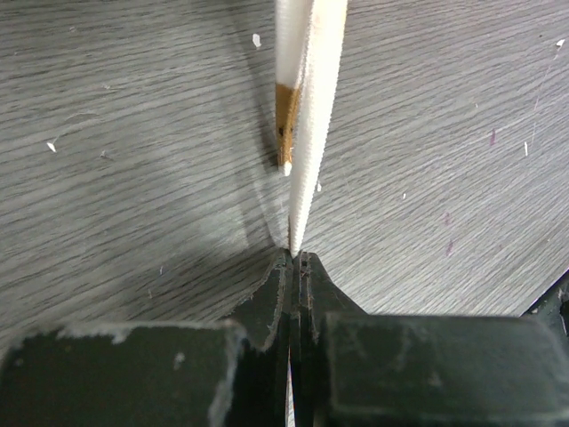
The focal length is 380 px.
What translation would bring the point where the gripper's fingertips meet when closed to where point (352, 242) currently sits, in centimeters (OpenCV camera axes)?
(2.5, -0.6, 2.1)

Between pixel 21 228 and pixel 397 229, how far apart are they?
148 millimetres

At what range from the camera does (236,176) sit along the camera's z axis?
0.475 ft

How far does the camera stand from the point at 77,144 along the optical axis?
4.75 inches

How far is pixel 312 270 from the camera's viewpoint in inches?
4.73

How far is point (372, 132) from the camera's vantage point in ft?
0.57

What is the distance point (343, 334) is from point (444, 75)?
19.7 cm

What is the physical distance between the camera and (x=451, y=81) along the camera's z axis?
0.20 meters

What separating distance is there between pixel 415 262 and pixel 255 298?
117 millimetres

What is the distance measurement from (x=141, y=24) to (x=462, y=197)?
0.568 feet

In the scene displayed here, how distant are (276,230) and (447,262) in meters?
0.10

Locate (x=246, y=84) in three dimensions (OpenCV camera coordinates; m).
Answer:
(-0.014, -0.049, 0.146)

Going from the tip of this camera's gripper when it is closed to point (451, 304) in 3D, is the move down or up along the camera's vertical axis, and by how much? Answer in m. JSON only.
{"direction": "down", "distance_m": 0.031}

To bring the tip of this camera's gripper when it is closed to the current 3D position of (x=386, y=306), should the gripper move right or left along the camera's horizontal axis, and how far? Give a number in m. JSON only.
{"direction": "right", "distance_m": 0.043}

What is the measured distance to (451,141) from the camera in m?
0.20

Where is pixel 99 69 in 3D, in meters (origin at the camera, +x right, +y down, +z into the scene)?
(-0.058, -0.045, 0.123)

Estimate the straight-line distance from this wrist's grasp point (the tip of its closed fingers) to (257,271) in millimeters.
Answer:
16

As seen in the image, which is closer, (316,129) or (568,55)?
(316,129)

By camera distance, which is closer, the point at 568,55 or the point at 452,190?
the point at 452,190

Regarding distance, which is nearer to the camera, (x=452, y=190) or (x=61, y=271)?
(x=61, y=271)

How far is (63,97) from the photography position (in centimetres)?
11.9

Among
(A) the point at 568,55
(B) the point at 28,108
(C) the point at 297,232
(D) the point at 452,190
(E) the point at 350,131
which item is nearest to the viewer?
(B) the point at 28,108

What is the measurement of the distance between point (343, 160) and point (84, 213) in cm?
10.2

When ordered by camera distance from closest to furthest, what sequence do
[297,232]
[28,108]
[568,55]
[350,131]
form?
[28,108], [297,232], [350,131], [568,55]

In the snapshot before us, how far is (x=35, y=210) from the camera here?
0.379 feet

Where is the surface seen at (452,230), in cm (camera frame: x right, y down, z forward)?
(9.1, 0.9, 20.2)

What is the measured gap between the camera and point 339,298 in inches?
3.80
